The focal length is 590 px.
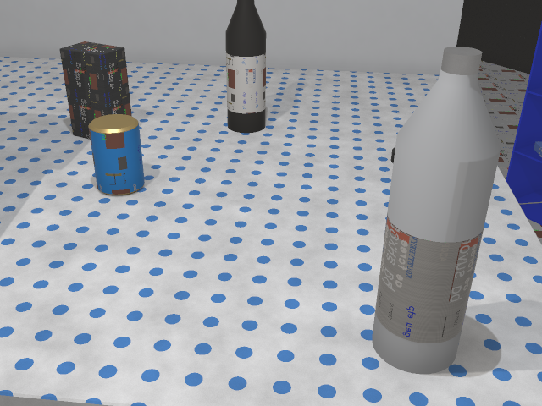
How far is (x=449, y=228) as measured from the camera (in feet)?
1.66

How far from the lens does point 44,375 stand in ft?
1.90

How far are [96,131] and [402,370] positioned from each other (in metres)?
0.55

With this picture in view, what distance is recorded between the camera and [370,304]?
684 millimetres

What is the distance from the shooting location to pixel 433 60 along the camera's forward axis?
1.52 m

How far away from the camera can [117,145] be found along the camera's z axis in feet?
2.86

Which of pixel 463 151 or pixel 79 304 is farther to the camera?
pixel 79 304

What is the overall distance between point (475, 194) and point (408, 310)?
0.13 metres

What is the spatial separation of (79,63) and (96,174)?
257 millimetres

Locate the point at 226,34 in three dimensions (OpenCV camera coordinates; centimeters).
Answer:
(-8.2, -31.2, 108.6)

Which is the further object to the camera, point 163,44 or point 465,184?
point 163,44

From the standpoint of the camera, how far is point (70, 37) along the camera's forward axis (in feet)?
5.21

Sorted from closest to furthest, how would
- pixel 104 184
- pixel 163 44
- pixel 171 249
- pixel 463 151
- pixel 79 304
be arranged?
pixel 463 151, pixel 79 304, pixel 171 249, pixel 104 184, pixel 163 44

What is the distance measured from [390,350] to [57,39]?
4.466 feet

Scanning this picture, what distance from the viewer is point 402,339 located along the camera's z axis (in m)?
0.57

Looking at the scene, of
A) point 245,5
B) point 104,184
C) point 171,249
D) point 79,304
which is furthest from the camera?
point 245,5

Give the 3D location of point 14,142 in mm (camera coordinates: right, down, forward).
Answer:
(-477, -113, 1096)

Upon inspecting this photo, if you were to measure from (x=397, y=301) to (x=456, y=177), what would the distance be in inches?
5.62

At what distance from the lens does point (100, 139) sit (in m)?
0.87

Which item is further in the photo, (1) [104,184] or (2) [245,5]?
(2) [245,5]

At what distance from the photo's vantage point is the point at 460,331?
0.58m

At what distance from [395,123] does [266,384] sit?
0.77 metres

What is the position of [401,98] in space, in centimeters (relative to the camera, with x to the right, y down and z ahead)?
(30.2, -24.1, 135.6)
